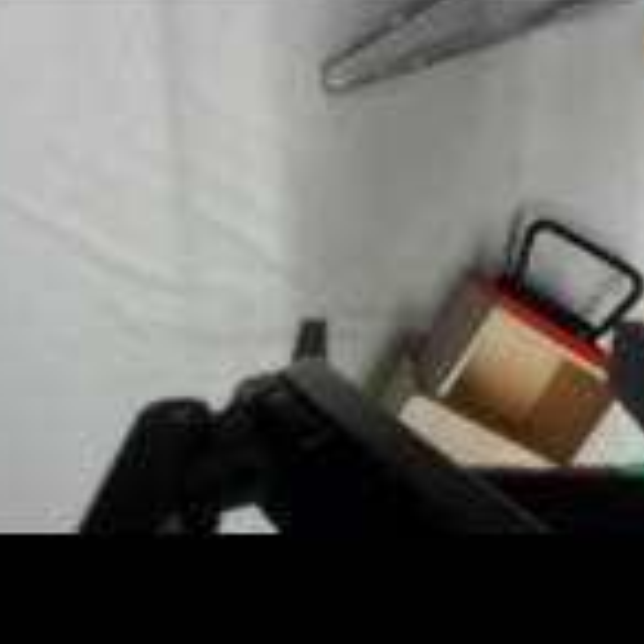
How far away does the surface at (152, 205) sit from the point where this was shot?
43.8 cm
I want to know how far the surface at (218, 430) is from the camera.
11.0 cm
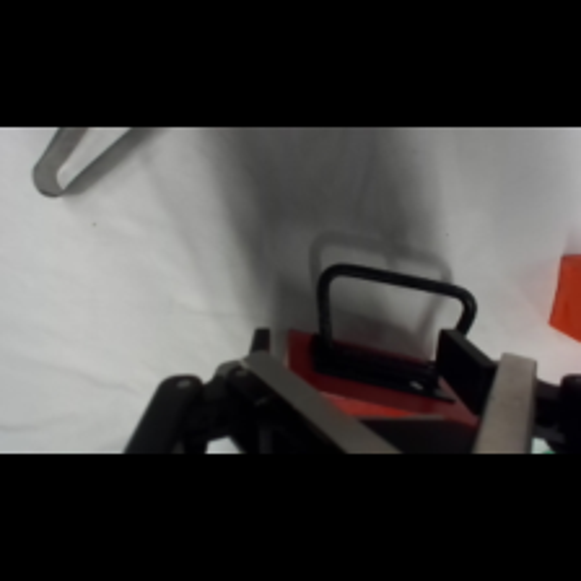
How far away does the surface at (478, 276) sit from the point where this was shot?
23.0 cm
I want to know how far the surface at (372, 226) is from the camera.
21.9 cm
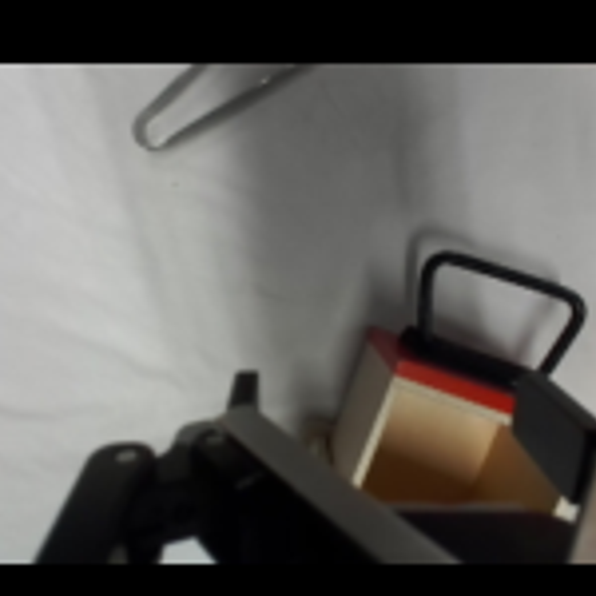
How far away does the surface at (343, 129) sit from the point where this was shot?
30.5 cm
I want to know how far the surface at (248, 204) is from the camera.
31.5 cm
